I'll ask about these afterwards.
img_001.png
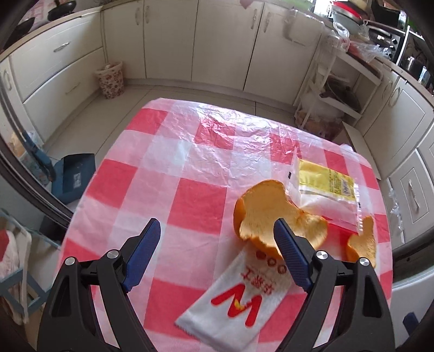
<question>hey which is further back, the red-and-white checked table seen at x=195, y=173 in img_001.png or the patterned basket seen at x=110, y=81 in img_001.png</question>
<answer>Farther: the patterned basket</answer>
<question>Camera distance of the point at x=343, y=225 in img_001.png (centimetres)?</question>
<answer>It's 15.7 cm away.</answer>
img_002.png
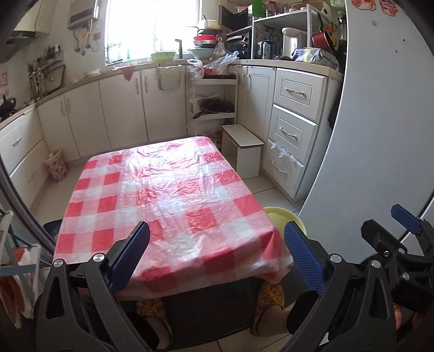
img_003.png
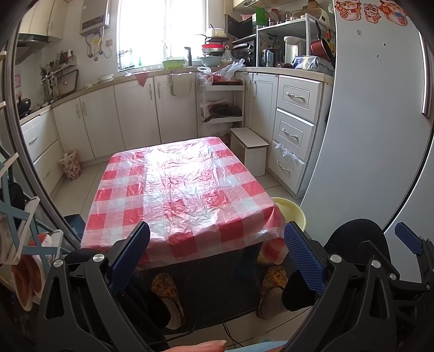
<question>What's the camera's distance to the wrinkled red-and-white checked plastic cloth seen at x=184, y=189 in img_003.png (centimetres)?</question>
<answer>The depth is 46.8 cm.</answer>
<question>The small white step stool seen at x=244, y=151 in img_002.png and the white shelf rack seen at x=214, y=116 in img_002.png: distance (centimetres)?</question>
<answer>Straight line: 42.3 cm.</answer>
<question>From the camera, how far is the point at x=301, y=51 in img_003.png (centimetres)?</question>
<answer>80.8 cm or so.</answer>
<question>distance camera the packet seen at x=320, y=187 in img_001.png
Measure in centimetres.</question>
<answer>Its depth is about 19.5 cm.</answer>
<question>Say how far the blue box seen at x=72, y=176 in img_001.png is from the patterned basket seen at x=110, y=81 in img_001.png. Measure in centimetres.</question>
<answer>About 73.8 cm apart.</answer>
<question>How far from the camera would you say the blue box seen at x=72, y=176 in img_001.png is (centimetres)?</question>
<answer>About 59.9 cm from the camera.</answer>
